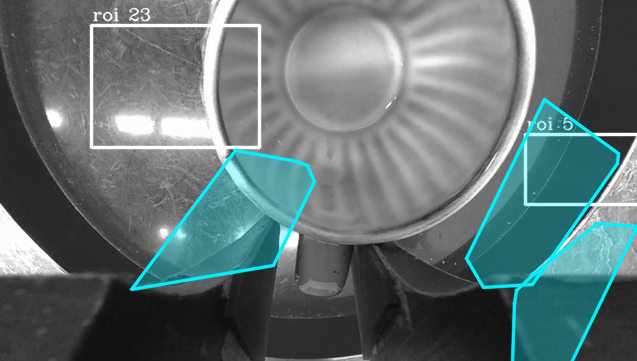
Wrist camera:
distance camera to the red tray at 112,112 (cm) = 15.8
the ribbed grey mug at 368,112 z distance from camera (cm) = 12.8
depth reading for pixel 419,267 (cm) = 8.3
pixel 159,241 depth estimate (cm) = 18.8
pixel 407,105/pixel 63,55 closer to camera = pixel 407,105
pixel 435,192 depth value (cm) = 10.4
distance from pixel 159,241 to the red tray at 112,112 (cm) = 7.5
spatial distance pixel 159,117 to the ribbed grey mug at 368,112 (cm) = 10.4
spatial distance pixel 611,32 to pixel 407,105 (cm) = 10.8
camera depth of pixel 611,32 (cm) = 14.5
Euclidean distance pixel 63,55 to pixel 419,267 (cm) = 17.5
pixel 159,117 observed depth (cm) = 16.0
